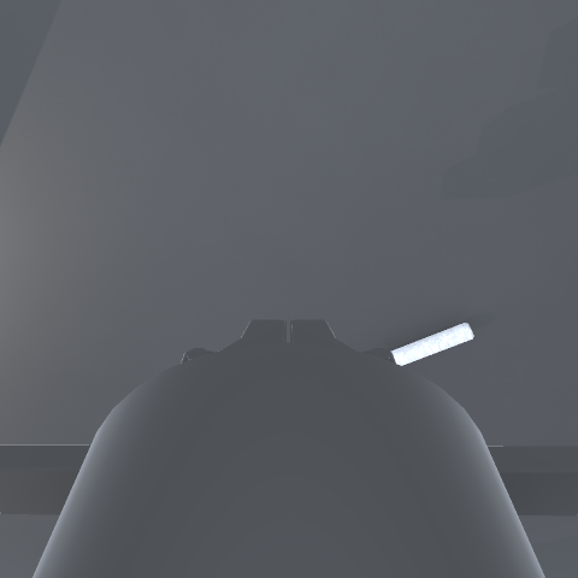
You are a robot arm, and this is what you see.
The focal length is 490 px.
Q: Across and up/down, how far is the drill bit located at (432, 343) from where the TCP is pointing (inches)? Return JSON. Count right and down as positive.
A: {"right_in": 2.1, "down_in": 1.2}
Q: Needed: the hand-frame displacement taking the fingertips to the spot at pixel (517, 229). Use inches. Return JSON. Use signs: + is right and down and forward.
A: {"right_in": 3.0, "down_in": -0.5, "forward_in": 1.6}
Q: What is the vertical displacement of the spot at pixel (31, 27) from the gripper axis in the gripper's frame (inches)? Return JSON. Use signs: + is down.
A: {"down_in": -2.8}
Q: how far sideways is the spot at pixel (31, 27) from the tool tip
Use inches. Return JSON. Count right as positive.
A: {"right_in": -2.6}
